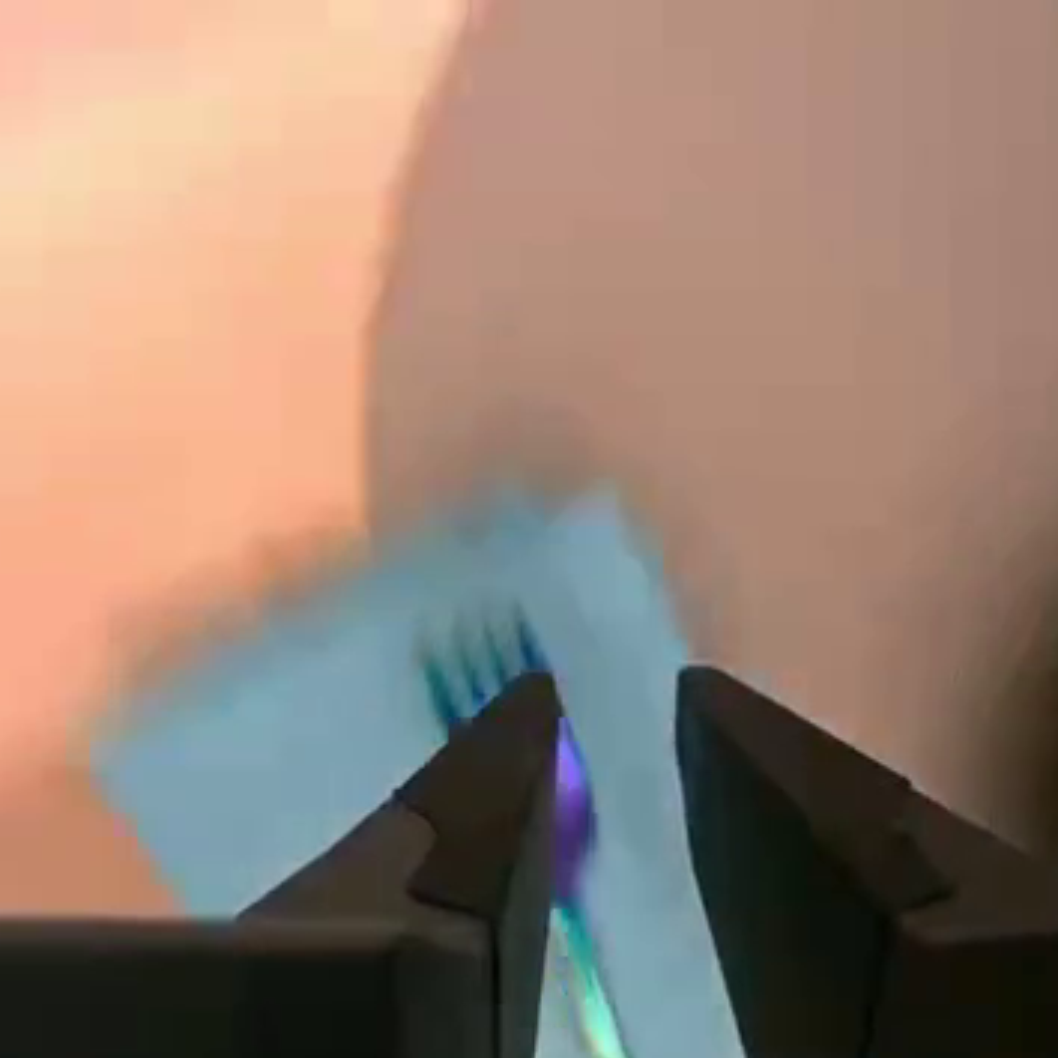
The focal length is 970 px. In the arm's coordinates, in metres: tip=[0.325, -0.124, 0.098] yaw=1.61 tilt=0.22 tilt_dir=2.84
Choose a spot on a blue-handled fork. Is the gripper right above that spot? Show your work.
Blue-handled fork: at (482, 664)
Spot straight below the gripper: (551, 588)
Error right in the image ≈ -0.014 m
Error up in the image ≈ -0.014 m
Image right, in the arm's axes = (cos(yaw), sin(yaw)) = (cos(1.61), sin(1.61)) = (-0.039, 0.999)
Image up, in the arm's axes = (-sin(yaw), cos(yaw)) = (-0.999, -0.039)
Move = error right * image right + error up * image up = -0.014 * (-0.039, 0.999) + (-0.014) * (-0.999, -0.039) = (0.015, -0.013) m
New position = tip + move = (0.325, -0.124) + (0.015, -0.013) = (0.340, -0.137) m
Distance to move = sqrt(0.015^2 + (-0.013)^2) = 0.01985 m
Lined up (within 0.02 m)? 0.01985 < 0.02, so yes
